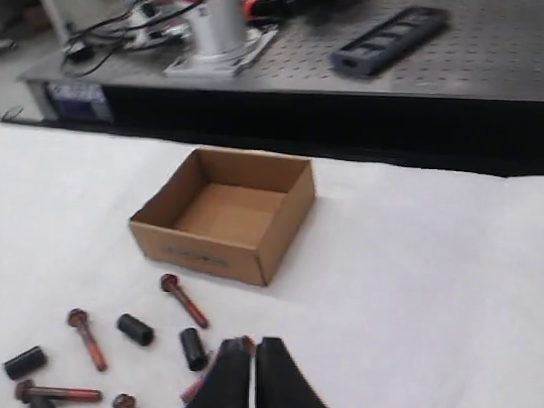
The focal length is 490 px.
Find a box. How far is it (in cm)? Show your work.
Position in the image: (227, 217)
Edge pixels: (158, 192), (299, 226)
Size in pixels = √((299 − 158)² + (226 − 192)²) = 145 px
True size ≈ 16.1 cm
Distance from the camera = focal length × true size ÷ size in pixels = 490 × 16.1 ÷ 145 = 54.4 cm
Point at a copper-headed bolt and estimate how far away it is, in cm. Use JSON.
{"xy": [79, 317], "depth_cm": 46.3}
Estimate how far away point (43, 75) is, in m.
0.867
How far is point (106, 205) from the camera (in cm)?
60.5
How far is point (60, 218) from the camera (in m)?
0.607
